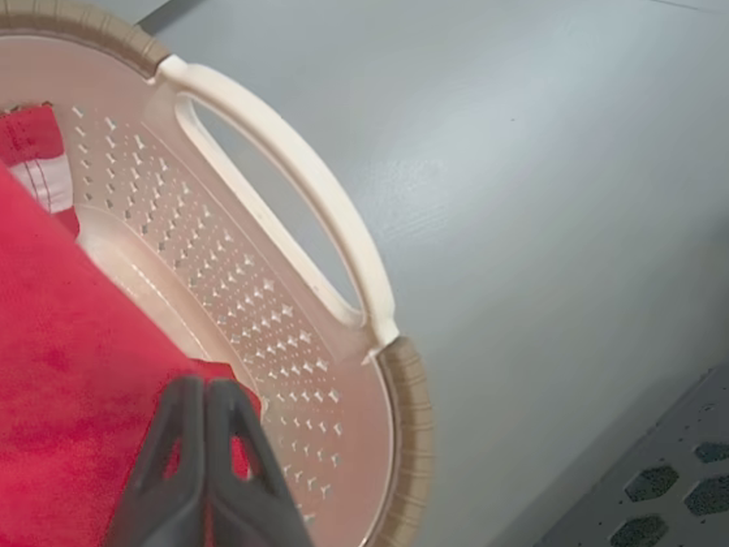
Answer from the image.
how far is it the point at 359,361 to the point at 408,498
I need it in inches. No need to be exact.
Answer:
2
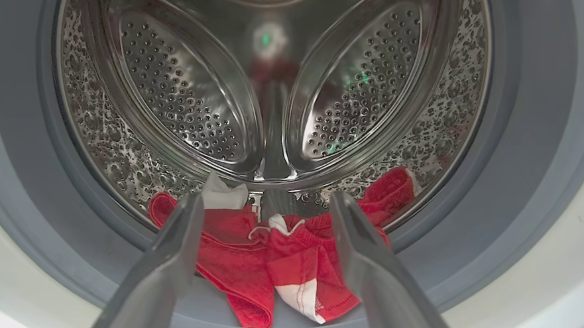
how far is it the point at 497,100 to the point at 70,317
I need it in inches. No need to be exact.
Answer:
13
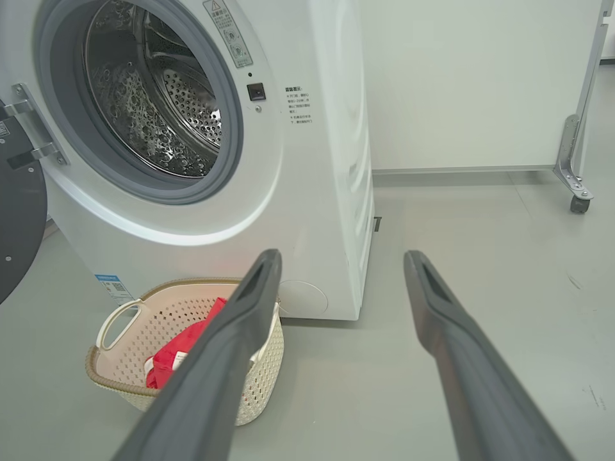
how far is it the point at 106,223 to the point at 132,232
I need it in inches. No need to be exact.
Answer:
2
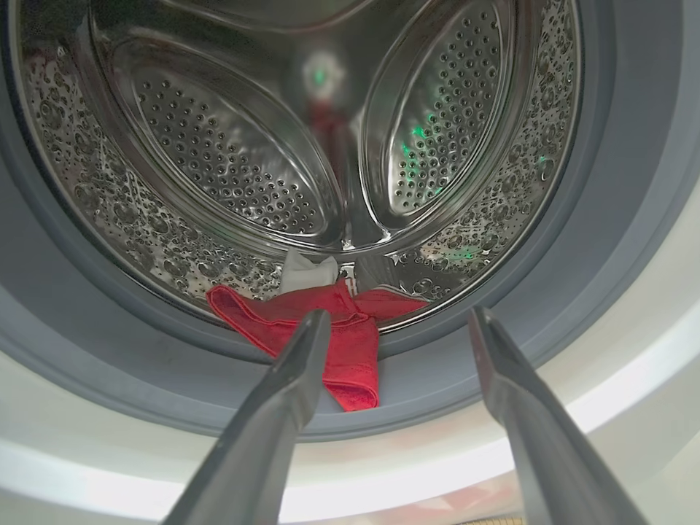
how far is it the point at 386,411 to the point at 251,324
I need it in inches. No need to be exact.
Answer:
5
